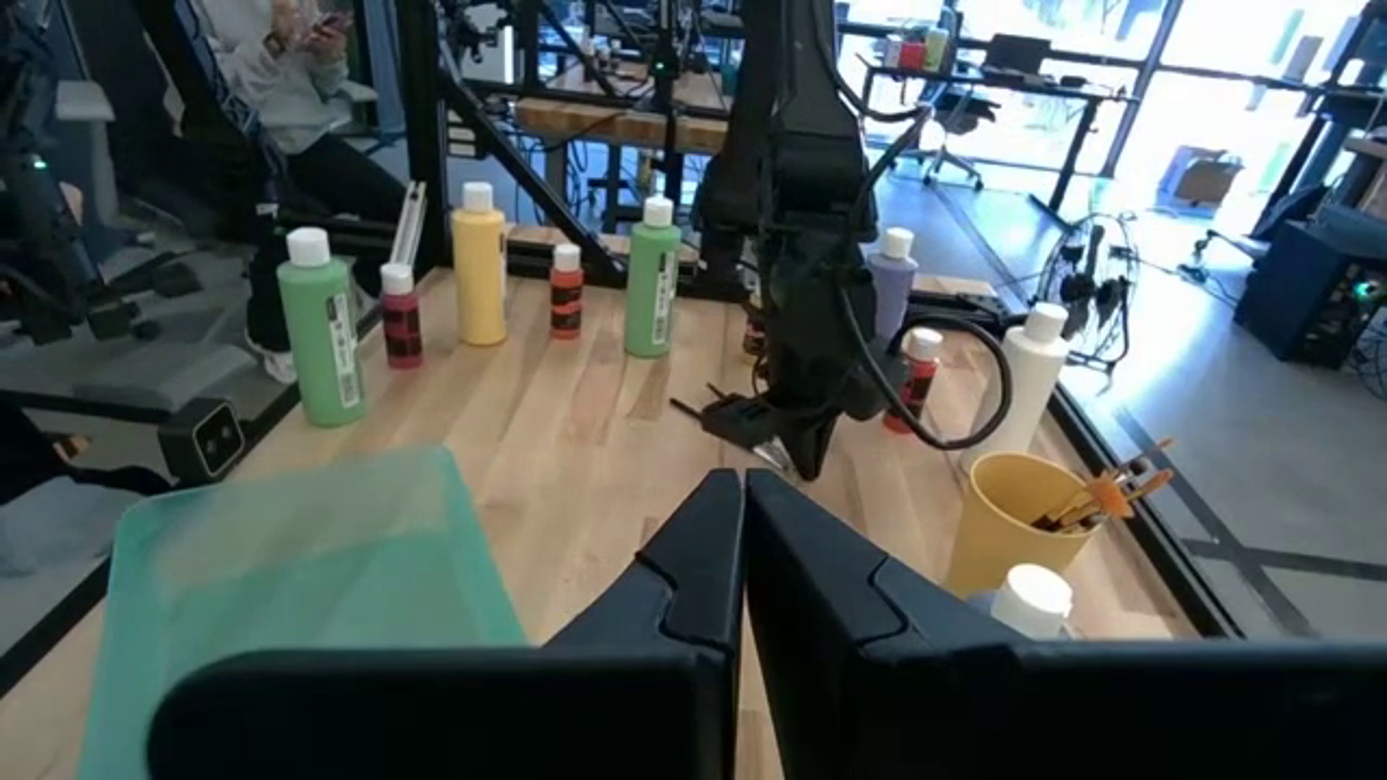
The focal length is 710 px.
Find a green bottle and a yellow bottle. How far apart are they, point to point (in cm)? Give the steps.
Green bottle: pixel (315, 278), depth ≈ 53.3 cm
Yellow bottle: pixel (480, 224), depth ≈ 66.4 cm
Gap in the image plane ≈ 11.2 cm
Depth gap = 66.4 - 53.3 = 13.1 cm
Distance = sqrt(gap in the image plane^2 + depth gap^2) = sqrt(11.2^2 + 13.1^2) = 17.2 cm
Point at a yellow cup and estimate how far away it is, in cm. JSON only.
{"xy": [1023, 486], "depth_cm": 47.7}
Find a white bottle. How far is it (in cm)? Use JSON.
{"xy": [1032, 345], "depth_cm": 55.7}
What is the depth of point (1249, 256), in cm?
362.5
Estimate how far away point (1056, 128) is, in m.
4.308
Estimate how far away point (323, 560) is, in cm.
46.9
